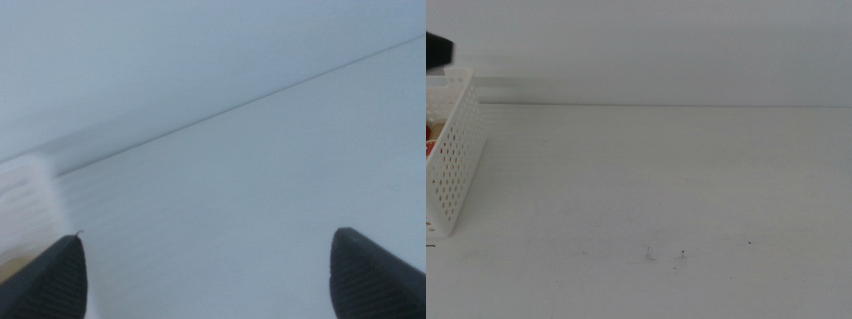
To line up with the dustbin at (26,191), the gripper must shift left.
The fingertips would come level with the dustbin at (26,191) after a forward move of three hundred thirty-four millimetres.
